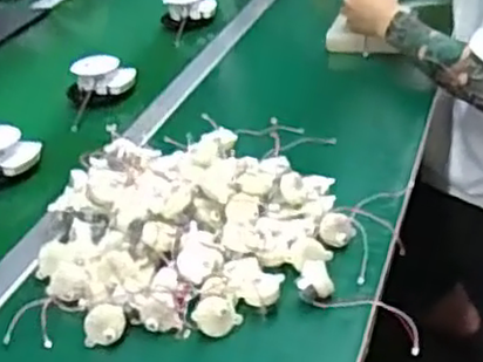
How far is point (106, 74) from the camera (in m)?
1.150
